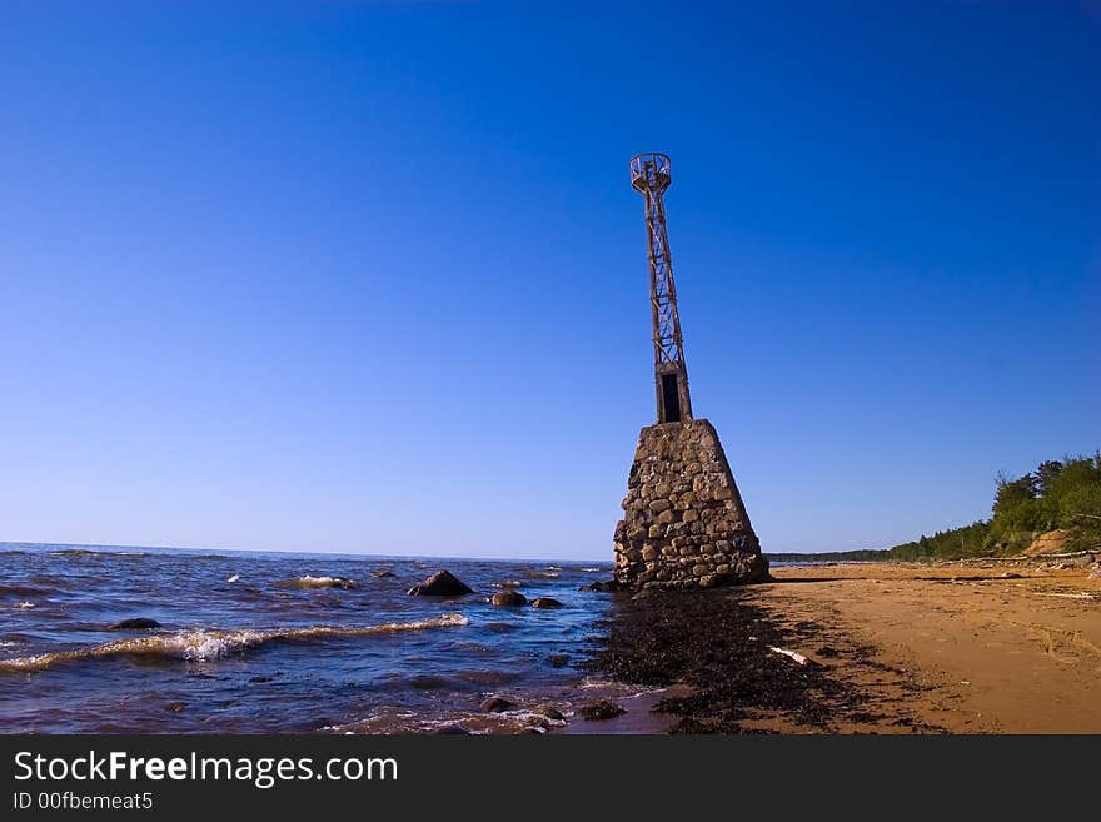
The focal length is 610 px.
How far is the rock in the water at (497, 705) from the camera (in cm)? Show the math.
Opposite edges: (479, 705), (516, 704)
True size ≈ 37.7 cm
Size in the image = √((516 - 479)² + (705 - 704)²) = 37 px
Distance from the camera = focal length · true size / size in the image = 610 · 37.7 / 37 = 621.5 cm
